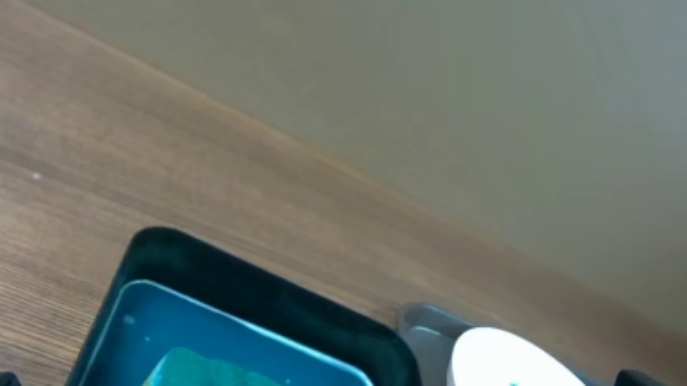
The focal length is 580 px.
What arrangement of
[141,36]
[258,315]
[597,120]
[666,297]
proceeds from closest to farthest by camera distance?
[258,315], [141,36], [597,120], [666,297]

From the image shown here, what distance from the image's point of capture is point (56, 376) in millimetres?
260

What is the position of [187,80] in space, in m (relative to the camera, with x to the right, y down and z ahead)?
(-0.162, -0.116, 0.595)

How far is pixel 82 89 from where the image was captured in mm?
470

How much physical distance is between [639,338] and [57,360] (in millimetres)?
707

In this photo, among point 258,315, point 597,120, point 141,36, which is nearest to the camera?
point 258,315

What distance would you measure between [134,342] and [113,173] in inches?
6.02

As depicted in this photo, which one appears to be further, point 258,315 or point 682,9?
point 682,9

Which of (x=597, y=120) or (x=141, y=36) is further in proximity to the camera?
(x=597, y=120)

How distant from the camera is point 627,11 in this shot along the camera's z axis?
1.967 ft

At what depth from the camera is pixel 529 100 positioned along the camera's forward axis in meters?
0.643

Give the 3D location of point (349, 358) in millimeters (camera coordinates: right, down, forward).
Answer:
(4, 102, 355)

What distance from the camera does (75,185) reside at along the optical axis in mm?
372

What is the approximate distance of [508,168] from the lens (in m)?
0.686

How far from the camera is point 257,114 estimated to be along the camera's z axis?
24.53 inches

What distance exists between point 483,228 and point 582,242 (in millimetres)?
138

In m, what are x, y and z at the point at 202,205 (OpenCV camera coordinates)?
(-0.107, 0.009, 0.434)

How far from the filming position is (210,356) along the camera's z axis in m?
0.314

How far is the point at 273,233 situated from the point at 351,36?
0.783 feet

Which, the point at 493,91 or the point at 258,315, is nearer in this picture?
the point at 258,315

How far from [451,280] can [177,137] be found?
29.3cm

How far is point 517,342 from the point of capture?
496 mm

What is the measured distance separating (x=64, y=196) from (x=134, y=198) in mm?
49
